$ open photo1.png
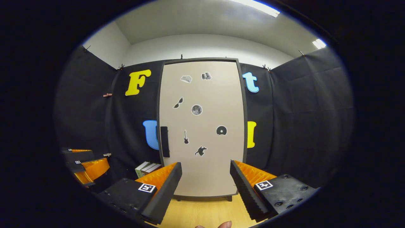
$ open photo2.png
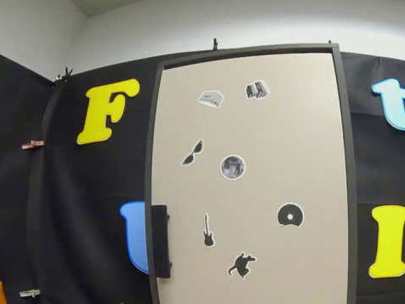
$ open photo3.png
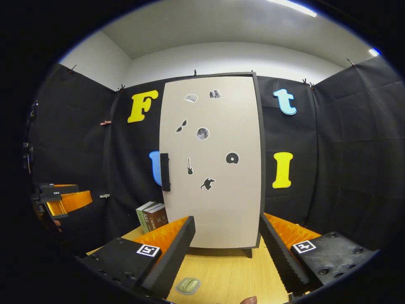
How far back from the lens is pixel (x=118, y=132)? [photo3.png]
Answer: Somewhere near 919 millimeters.
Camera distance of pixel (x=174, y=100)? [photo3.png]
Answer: Around 418 millimeters.
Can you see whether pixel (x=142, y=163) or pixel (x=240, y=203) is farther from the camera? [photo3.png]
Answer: It's pixel (x=142, y=163).
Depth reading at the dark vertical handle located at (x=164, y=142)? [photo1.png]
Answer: That's 379 millimeters.
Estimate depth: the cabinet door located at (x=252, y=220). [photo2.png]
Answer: Maybe 394 millimeters.
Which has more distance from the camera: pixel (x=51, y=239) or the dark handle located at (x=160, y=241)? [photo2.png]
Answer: I'd go with pixel (x=51, y=239).
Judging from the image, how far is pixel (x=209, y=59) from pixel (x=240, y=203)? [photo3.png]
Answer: About 1411 millimeters, straight-line.
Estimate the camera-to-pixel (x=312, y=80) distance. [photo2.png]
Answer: The depth is 420 millimeters.
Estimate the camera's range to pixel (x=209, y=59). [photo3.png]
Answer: About 1068 millimeters from the camera.
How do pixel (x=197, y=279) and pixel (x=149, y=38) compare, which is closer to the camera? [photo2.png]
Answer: Pixel (x=197, y=279) is closer.
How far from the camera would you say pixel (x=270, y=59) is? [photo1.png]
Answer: Depth: 1038 millimeters.
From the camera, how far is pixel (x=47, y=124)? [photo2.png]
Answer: Looks like 1023 millimeters.
